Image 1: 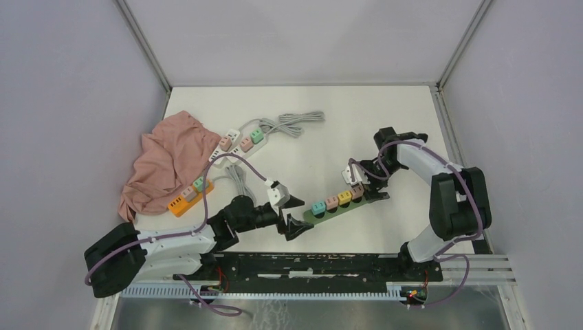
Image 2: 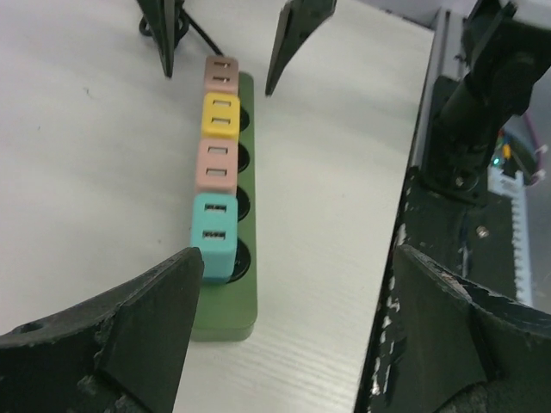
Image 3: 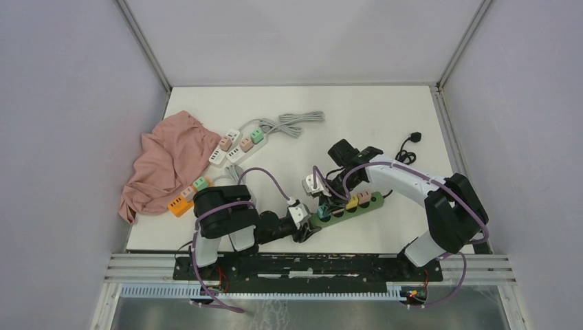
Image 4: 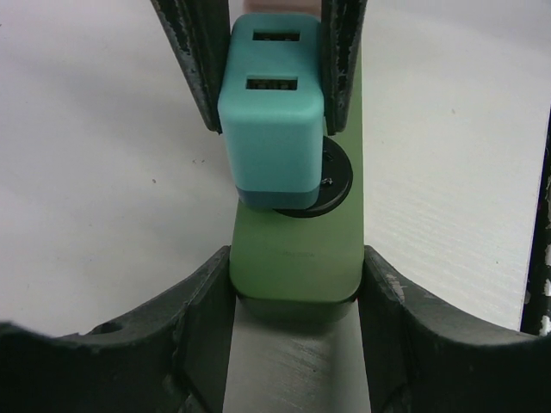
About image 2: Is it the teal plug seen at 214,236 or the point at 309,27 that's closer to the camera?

The teal plug seen at 214,236

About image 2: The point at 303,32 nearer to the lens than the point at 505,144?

Yes

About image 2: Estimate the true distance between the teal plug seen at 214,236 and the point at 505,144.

15.1 inches

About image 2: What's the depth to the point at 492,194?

14.5 inches

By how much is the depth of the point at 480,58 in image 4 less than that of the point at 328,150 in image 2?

5.8 inches

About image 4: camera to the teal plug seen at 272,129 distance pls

3.4 inches

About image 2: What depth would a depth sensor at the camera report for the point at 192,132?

13.9 inches

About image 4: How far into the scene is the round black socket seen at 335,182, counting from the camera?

5.2 inches

